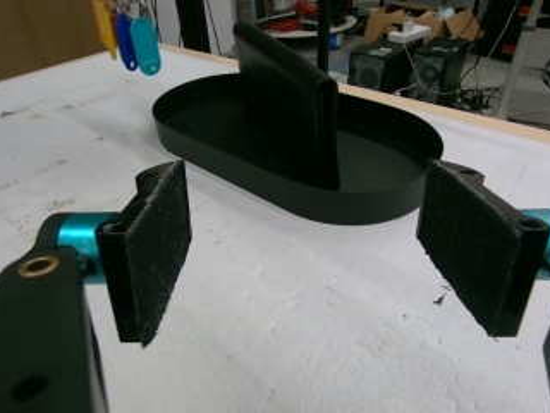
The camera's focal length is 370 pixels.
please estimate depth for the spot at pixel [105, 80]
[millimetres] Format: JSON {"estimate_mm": 552}
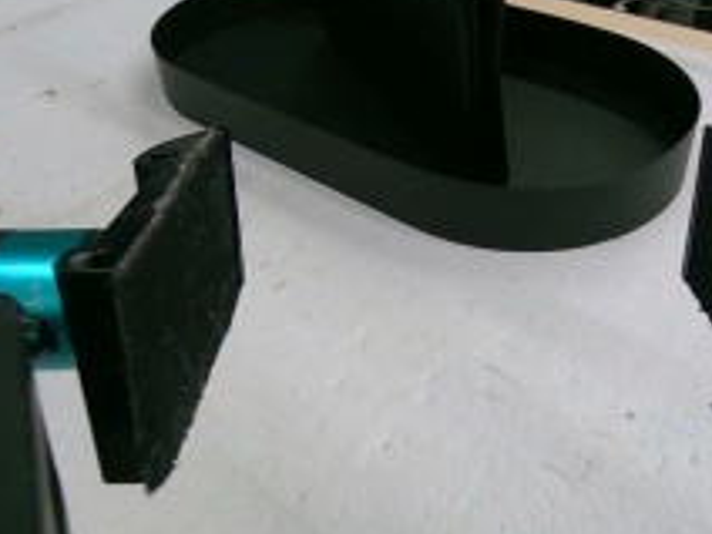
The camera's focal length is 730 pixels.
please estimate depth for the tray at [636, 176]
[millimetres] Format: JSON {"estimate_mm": 262}
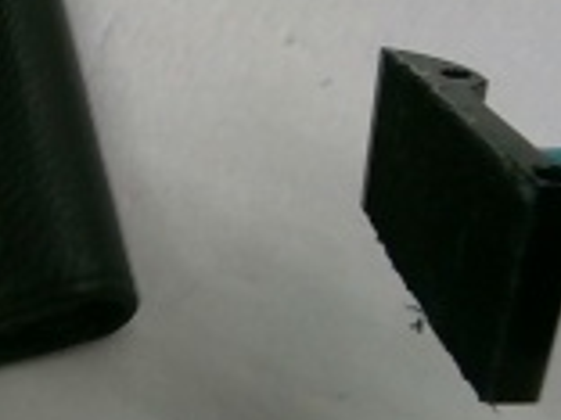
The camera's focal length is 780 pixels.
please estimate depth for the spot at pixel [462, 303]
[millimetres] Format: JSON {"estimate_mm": 87}
